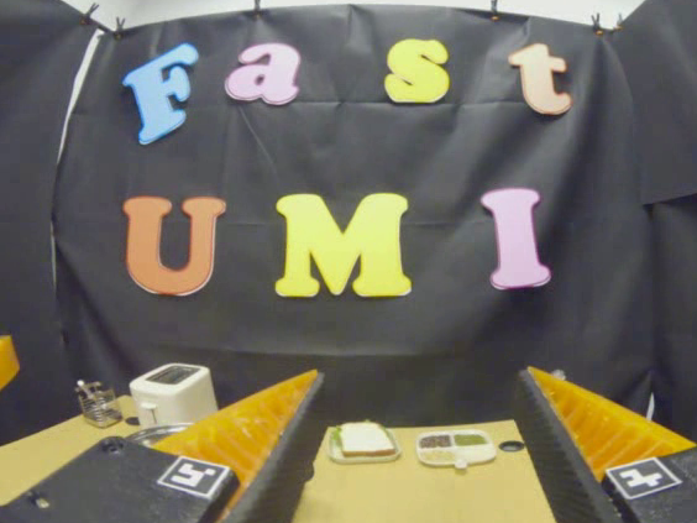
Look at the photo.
The distance between the lens and the surface at (209, 214) is 1.07 m.
The distance between the lens and the surface at (447, 338) is 1.00 m.
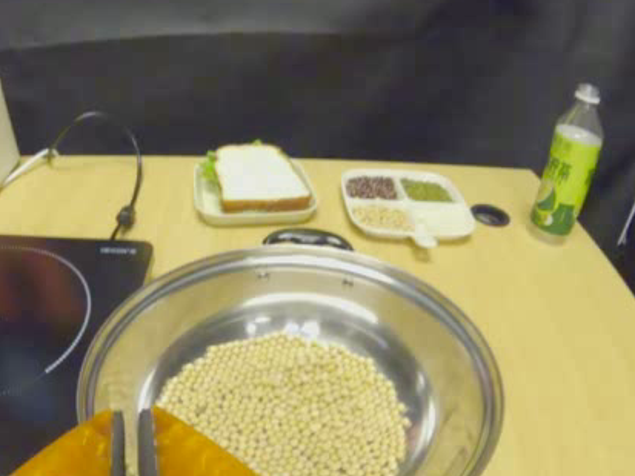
The distance between the lens and the surface at (308, 174) is 0.70 m.
The distance between the lens and the surface at (437, 381) is 0.34 m.
